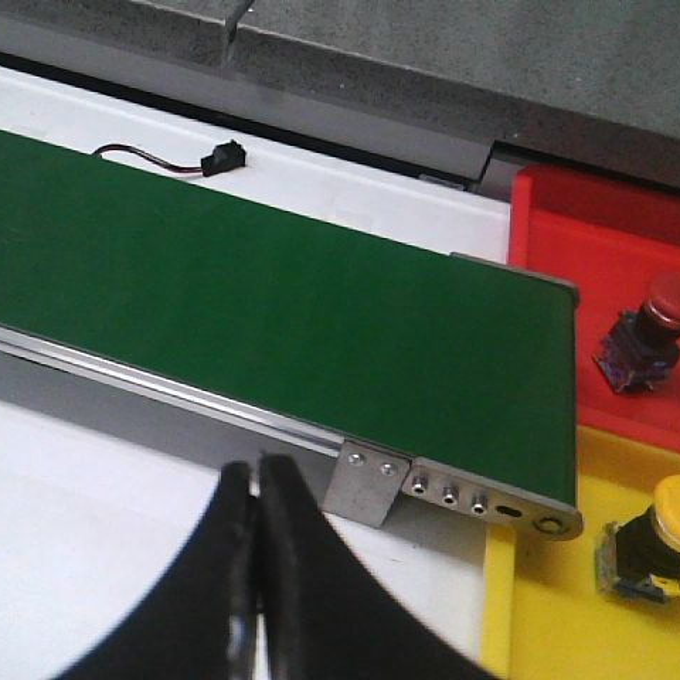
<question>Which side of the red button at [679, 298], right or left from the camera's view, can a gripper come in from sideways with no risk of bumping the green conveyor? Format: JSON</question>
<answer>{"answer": "right"}</answer>
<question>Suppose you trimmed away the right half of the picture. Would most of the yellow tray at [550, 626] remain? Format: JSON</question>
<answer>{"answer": "no"}</answer>
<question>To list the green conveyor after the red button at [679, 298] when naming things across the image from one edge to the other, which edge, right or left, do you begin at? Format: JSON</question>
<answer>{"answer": "right"}</answer>
